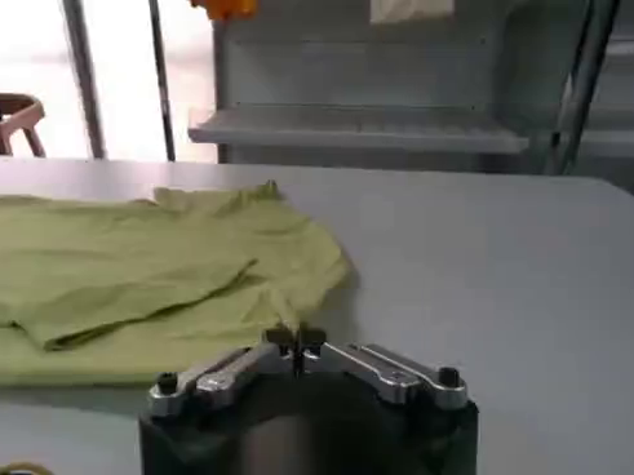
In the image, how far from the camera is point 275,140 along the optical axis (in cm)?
117.7

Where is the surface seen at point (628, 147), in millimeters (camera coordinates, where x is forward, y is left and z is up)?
(1145, -787, 227)

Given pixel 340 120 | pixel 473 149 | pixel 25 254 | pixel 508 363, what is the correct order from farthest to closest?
pixel 340 120 > pixel 473 149 > pixel 25 254 > pixel 508 363

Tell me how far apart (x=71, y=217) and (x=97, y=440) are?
321 millimetres

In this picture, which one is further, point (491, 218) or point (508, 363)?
point (491, 218)

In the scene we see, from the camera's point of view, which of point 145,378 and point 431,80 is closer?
point 145,378

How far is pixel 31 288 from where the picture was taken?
1.055 feet

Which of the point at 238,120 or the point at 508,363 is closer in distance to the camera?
the point at 508,363

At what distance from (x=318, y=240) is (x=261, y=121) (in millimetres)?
961

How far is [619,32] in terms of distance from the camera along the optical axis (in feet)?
4.283

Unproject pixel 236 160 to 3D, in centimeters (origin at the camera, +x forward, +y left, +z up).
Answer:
(157.4, 29.9, 28.4)

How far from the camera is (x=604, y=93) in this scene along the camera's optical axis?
136.8cm

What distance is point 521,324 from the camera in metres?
0.309

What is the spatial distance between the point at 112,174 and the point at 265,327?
44.4cm

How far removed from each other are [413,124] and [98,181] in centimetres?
92.7

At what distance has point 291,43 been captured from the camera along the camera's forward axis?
1421 millimetres

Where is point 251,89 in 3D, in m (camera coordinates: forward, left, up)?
(1.494, 0.233, 0.517)

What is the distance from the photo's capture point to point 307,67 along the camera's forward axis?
1447 mm

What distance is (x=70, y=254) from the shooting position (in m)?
0.376

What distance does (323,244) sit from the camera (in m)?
0.398

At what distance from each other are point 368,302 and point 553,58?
114.3 cm

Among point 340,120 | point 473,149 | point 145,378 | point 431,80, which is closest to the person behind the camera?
point 145,378

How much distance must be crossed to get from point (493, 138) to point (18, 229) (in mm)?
1082
